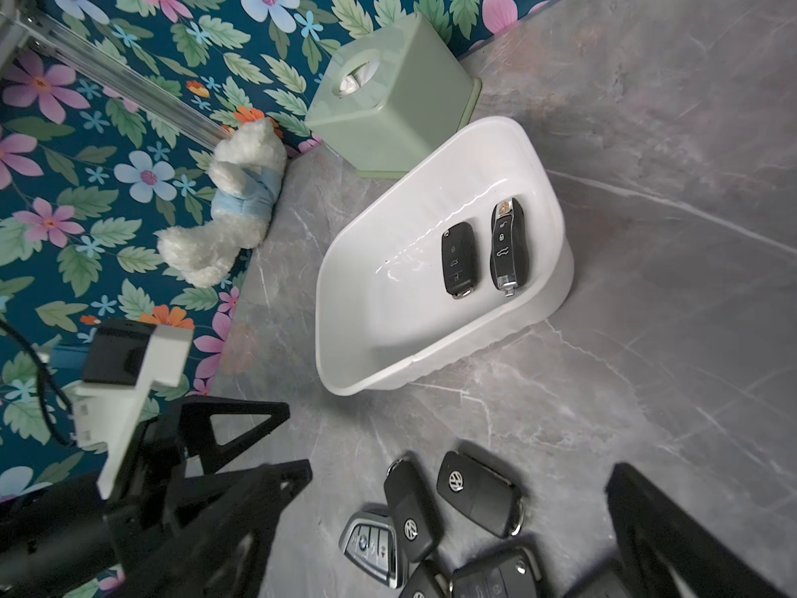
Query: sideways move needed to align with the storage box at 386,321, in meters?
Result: left by 0.052 meters
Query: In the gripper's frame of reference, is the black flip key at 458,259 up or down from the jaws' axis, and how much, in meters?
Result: down by 0.023 meters
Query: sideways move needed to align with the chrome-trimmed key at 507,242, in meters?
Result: right by 0.059 meters
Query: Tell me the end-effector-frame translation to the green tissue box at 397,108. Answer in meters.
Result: left by 0.038 meters; up by 0.091 meters; forward by 0.301 meters
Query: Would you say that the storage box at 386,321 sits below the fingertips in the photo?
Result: no
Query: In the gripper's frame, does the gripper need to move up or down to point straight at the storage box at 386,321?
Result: down
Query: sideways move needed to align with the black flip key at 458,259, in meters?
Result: right by 0.020 meters
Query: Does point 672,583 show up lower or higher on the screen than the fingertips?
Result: lower
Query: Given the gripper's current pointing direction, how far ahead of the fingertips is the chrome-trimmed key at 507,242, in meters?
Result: approximately 0.201 meters
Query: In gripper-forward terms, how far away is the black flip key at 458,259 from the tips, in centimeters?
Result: approximately 22.0 centimeters
